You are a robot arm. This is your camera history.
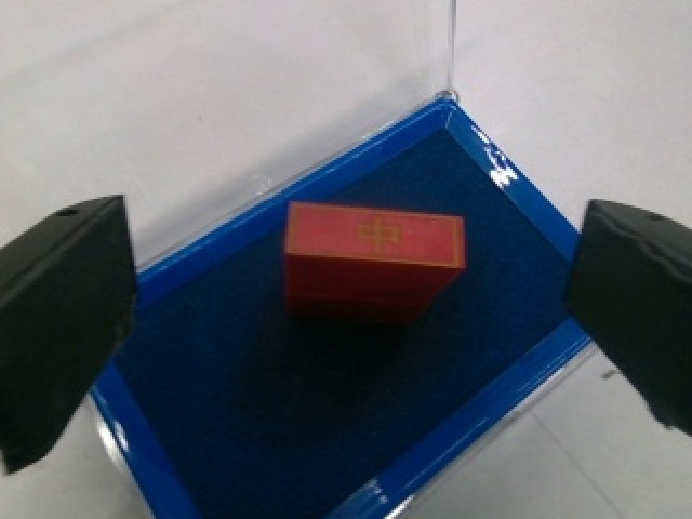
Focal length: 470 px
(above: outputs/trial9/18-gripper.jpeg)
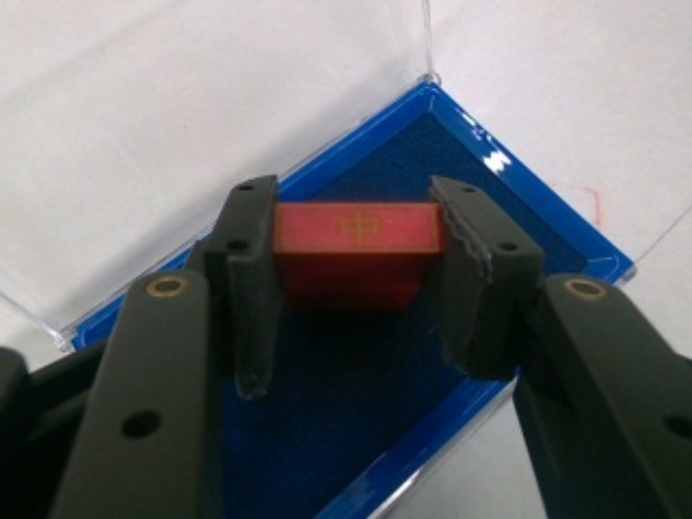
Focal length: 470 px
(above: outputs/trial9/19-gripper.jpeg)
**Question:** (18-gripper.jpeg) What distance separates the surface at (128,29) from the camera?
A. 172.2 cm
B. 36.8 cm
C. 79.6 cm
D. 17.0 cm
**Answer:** D

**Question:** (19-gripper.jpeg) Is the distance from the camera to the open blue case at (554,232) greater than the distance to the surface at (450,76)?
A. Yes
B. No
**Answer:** B

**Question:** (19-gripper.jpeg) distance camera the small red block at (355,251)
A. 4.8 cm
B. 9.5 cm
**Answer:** B

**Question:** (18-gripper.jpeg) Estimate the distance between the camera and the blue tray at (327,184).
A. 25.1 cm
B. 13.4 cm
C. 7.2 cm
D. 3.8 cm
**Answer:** B

